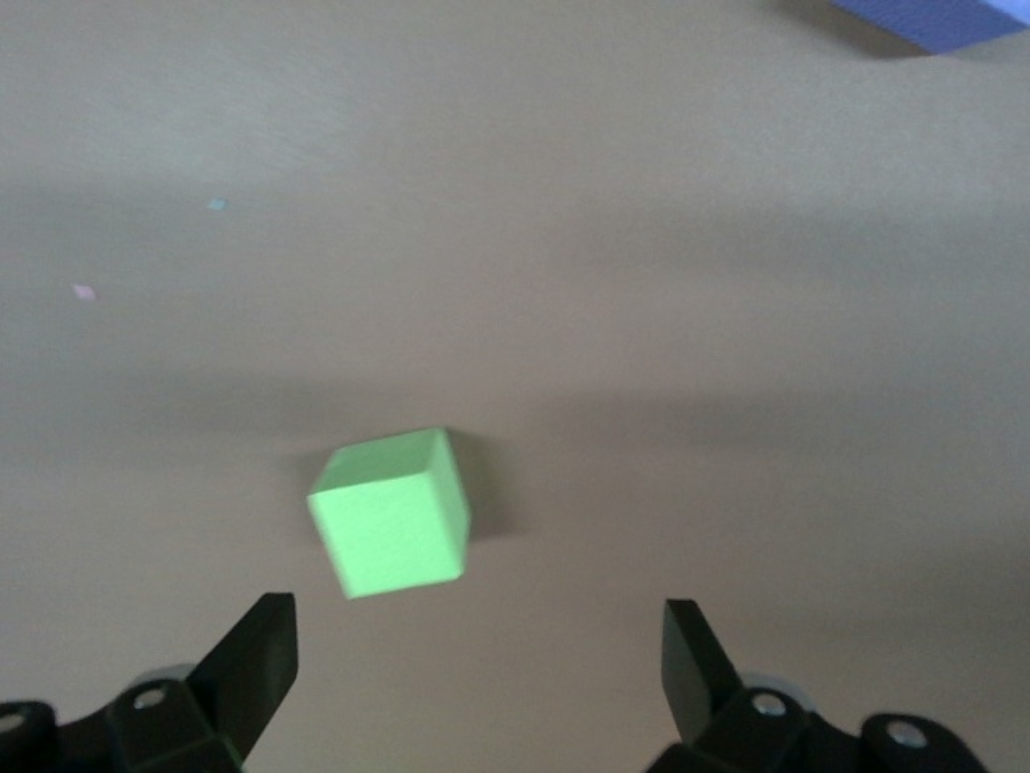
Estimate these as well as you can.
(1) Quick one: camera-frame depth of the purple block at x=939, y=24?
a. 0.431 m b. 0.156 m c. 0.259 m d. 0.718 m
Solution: c
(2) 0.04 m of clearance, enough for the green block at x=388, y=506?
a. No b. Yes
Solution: a
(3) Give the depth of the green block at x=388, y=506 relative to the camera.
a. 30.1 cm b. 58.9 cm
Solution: a
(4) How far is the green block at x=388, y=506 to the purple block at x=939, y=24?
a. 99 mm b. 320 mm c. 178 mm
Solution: b
